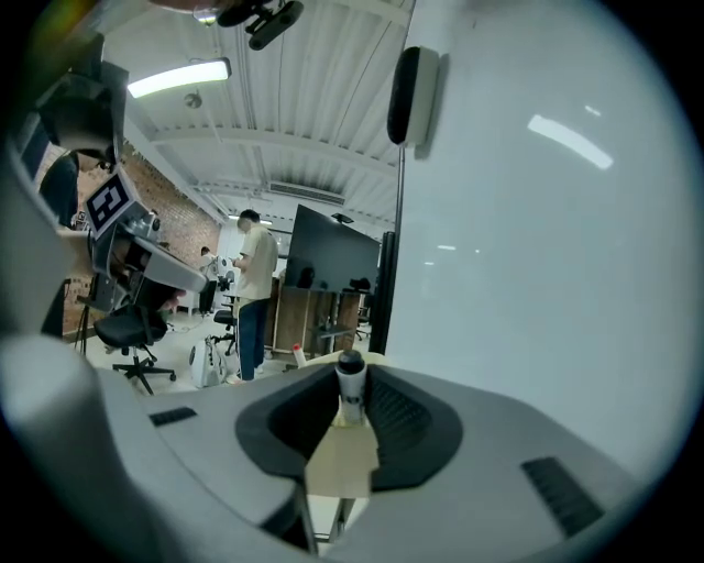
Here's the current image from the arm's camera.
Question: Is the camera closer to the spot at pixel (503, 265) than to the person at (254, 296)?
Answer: Yes.

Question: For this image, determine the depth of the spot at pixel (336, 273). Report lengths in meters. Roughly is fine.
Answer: Around 1.67 meters.

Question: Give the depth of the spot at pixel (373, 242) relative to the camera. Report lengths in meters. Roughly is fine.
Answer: 2.09 meters.

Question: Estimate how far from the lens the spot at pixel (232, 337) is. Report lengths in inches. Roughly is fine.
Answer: 79 inches.

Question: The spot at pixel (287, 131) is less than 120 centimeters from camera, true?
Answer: No.

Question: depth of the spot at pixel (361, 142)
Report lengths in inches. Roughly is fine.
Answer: That's 73 inches.

